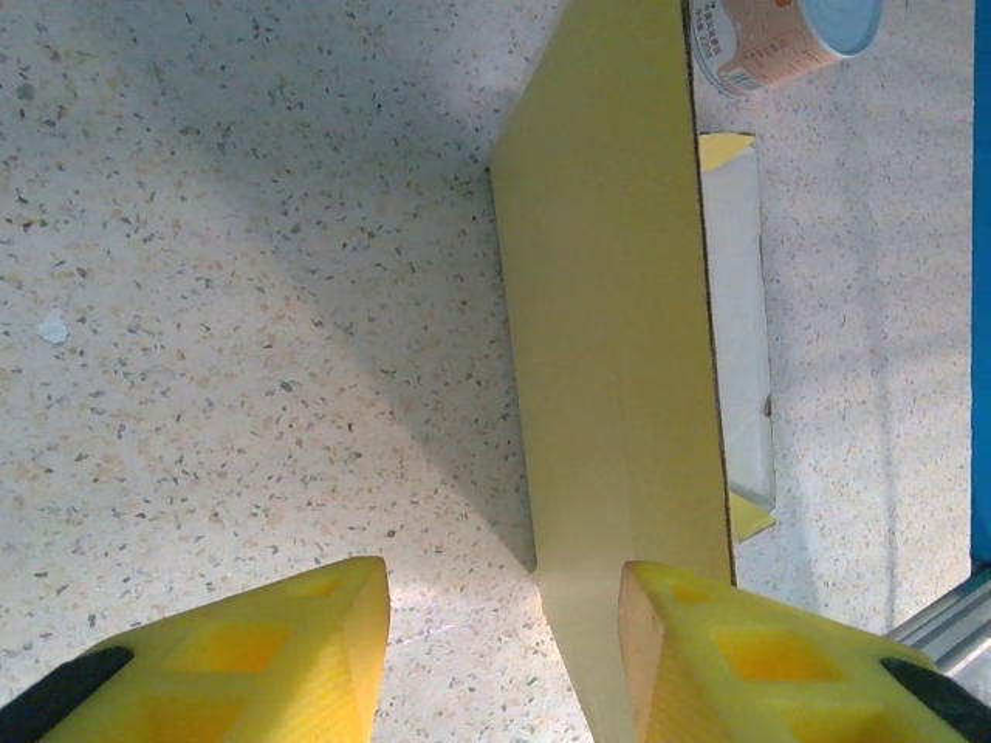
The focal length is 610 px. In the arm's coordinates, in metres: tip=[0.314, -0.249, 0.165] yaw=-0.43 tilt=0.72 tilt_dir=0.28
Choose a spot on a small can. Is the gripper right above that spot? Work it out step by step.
Small can: pixel (751, 45)
Going straight down, the gripper lands at: (274, 452)
Error right in the image ≈ 0.224 m
Error up in the image ≈ 0.193 m
Image right, in the arm's axes = (cos(yaw), sin(yaw)) = (cos(-0.43), sin(-0.43)) = (0.909, -0.417)
Image up, in the arm's axes = (-sin(yaw), cos(yaw)) = (0.417, 0.909)
Move = error right · image right + error up · image up = 0.224 · (0.909, -0.417) + 0.193 · (0.417, 0.909) = (0.284, 0.082) m
Goal = tip + move = (0.314, -0.249) + (0.284, 0.082) = (0.598, -0.167) m
Length of the move = √(0.284² + 0.082²) = 0.296 m
Lined up (within 0.02 m)? 0.296 ≥ 0.02, so no
